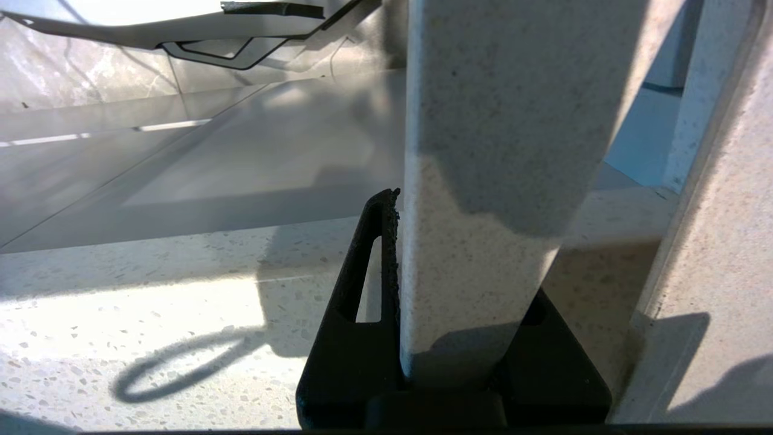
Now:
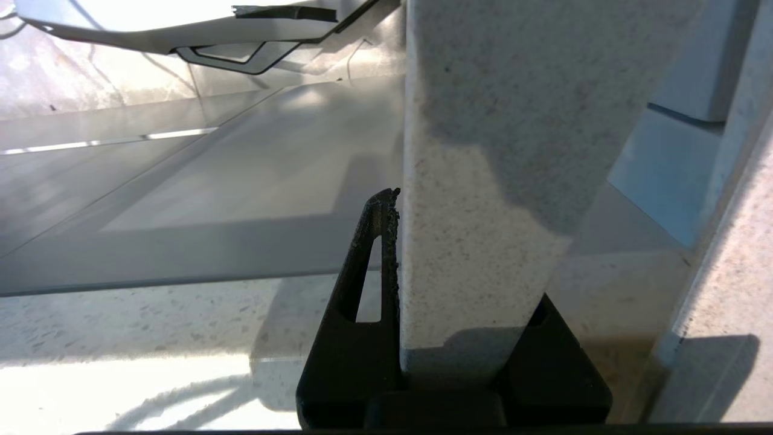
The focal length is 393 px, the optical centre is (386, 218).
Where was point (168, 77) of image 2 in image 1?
[149, 73]
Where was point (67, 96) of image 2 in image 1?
[41, 93]
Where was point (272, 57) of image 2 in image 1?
[258, 52]
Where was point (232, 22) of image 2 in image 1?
[220, 17]
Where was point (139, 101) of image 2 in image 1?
[118, 98]
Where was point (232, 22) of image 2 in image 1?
[220, 18]
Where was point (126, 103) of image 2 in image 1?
[104, 100]
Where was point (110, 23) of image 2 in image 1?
[94, 17]
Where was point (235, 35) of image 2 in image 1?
[223, 31]
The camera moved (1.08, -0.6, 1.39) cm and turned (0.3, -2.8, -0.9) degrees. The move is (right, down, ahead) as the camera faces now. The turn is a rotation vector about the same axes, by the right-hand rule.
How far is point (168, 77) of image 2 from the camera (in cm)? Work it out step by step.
Match in image 1: (149, 73)
Lens distortion: small
Corrected for the turn = (149, 73) rotated by (-0.3, 2.8, 0.9) degrees = (177, 76)
Disparity in x = 177 - 168 = 9 px, too small to triangulate
Depth: about 91.4 cm
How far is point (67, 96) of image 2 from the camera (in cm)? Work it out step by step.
Match in image 1: (41, 93)
Lens distortion: small
Corrected for the turn = (41, 93) rotated by (-0.3, 2.8, 0.9) degrees = (76, 95)
Disparity in x = 76 - 67 = 9 px, too small to triangulate
Depth: about 91.6 cm
